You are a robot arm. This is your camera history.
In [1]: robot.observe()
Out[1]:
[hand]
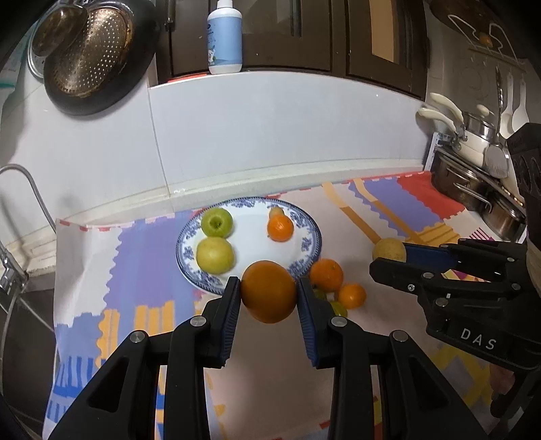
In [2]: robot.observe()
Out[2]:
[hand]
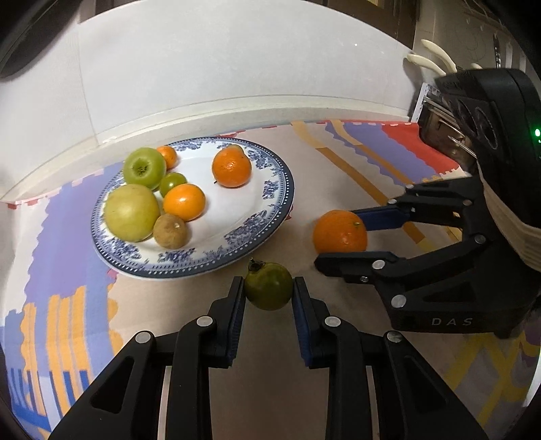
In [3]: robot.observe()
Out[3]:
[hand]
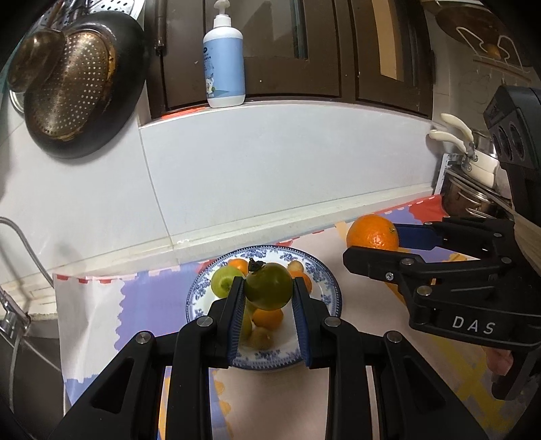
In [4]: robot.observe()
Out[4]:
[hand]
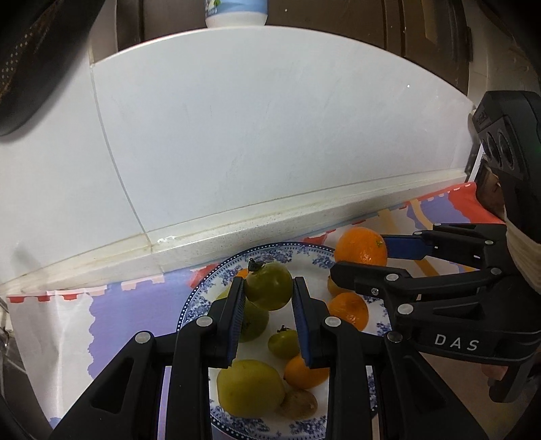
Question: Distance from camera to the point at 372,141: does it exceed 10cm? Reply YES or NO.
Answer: YES

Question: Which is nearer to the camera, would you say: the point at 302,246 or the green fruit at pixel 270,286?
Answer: The green fruit at pixel 270,286, by the look of it.

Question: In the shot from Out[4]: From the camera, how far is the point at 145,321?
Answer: I'd estimate 18.3cm.

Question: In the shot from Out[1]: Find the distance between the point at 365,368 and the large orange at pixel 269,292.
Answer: Estimated: 6.5cm.

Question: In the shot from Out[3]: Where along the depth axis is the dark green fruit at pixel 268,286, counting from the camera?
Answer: The depth is 10.9cm.

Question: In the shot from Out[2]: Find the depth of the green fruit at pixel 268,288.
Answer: The camera is 10.8cm from the green fruit at pixel 268,288.

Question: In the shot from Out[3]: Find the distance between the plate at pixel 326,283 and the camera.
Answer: Its depth is about 29.3cm.

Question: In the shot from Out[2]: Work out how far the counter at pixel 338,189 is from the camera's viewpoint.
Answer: Somewhere near 22.3cm.

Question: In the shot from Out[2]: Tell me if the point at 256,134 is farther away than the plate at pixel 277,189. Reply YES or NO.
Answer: YES

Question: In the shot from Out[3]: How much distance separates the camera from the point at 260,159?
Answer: I'd estimate 30.9cm.

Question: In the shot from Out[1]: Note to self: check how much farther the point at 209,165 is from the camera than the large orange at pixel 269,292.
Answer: 24.9cm, approximately.

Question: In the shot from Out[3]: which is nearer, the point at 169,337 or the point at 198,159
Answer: The point at 169,337, by the look of it.

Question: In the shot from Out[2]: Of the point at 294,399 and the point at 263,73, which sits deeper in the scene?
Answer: The point at 263,73.

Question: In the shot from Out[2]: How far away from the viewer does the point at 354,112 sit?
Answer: The camera is 35.6cm from the point at 354,112.

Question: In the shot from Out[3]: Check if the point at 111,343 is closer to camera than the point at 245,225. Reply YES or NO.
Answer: YES

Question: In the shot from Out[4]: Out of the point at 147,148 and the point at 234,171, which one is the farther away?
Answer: The point at 234,171 is deeper.

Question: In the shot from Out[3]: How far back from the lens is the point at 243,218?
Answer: It's roughly 35.8cm from the lens.

